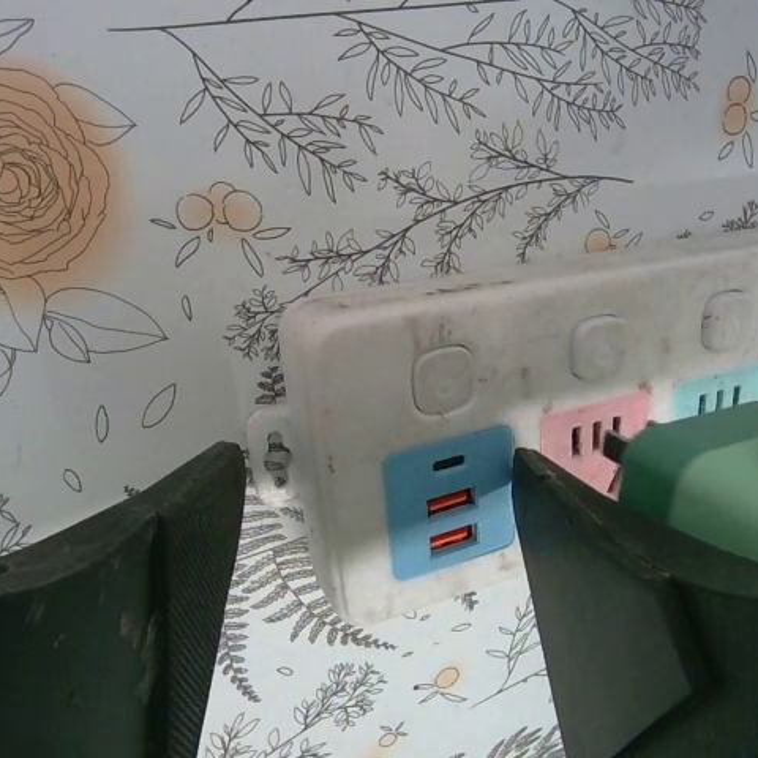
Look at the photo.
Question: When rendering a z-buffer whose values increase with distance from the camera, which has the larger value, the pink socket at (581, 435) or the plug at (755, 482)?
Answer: The pink socket.

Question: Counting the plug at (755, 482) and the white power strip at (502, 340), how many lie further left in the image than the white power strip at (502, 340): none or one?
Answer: None.

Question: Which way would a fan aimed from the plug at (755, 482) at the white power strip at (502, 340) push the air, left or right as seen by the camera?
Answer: Left.

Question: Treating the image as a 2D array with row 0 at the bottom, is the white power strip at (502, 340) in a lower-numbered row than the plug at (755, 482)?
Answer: No.

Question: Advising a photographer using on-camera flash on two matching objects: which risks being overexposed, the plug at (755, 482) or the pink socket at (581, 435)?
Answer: The plug.

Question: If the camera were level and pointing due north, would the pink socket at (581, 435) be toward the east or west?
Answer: East.

